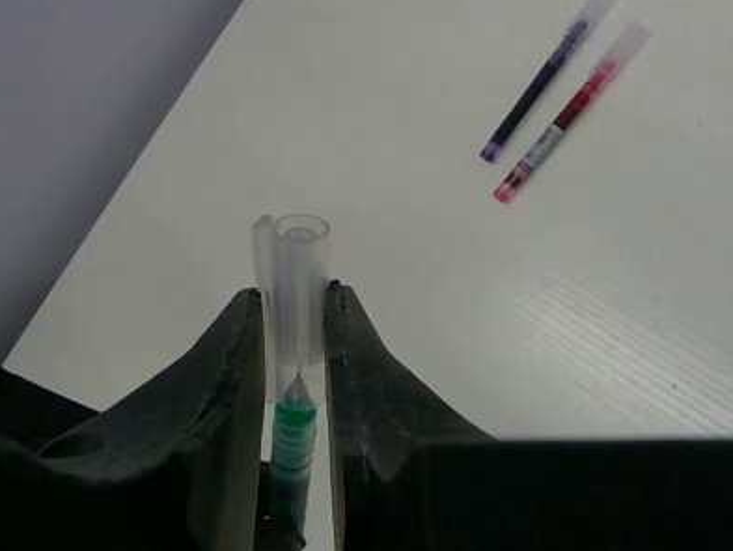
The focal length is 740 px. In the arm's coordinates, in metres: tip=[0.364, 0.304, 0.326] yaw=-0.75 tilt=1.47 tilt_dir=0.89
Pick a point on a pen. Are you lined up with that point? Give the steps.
Pen: pixel (629, 42)
Going straight down, the gripper lands at: (298, 302)
Gap right in the picture ≈ 0.055 m
Gap up in the picture ≈ 0.273 m
Picture right, in the arm's axes = (cos(yaw), sin(yaw)) = (cos(-0.75), sin(-0.75)) = (0.732, -0.682)
Picture up, in the arm's axes = (-sin(yaw), cos(yaw)) = (0.682, 0.732)
Move = gap right * picture right + gap up * picture up = 0.055 * (0.732, -0.682) + 0.273 * (0.682, 0.732) = (0.226, 0.162) m
Target = tip + move = (0.364, 0.304) + (0.226, 0.162) = (0.590, 0.466) m
Length of the move = sqrt(0.226^2 + 0.162^2) = 0.278 m
Lined up (within 0.02 m)? 0.278 >= 0.02, so no
